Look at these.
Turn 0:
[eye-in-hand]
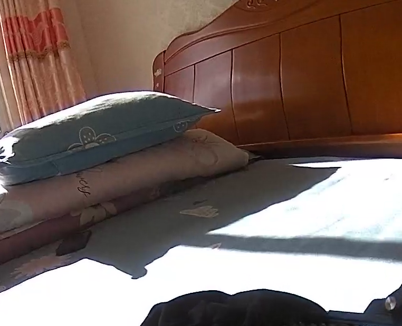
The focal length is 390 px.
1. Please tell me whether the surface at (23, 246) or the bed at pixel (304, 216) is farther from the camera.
the surface at (23, 246)
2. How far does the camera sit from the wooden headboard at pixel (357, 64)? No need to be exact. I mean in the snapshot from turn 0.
109 centimetres
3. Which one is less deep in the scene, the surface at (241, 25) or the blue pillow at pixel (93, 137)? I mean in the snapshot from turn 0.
the blue pillow at pixel (93, 137)
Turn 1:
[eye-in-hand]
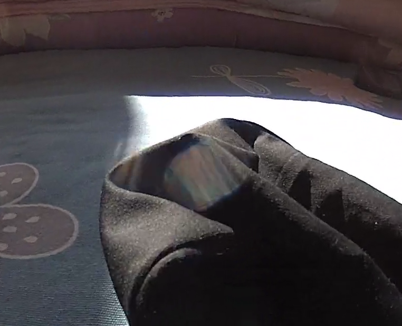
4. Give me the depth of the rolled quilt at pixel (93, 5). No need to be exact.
62 centimetres
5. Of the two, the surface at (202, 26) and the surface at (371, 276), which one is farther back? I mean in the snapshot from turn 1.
the surface at (202, 26)
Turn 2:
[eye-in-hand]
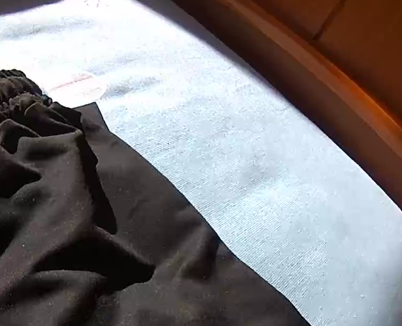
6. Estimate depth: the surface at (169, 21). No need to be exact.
51 centimetres
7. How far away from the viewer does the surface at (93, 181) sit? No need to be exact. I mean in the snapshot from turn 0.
106 centimetres
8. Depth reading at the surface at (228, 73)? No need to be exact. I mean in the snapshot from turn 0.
157 centimetres
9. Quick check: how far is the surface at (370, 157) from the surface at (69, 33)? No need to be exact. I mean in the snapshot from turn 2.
37 centimetres
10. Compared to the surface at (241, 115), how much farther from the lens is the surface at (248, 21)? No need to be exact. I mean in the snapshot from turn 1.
25 centimetres
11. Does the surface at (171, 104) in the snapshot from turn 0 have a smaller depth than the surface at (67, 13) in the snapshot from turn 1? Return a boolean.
false
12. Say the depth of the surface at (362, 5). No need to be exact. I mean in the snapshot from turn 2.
42 centimetres
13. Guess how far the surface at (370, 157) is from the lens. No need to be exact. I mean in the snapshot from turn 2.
44 centimetres
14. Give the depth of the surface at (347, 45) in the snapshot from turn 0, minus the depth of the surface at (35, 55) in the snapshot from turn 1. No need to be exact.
52 centimetres
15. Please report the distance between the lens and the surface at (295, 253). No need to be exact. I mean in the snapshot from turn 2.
30 centimetres
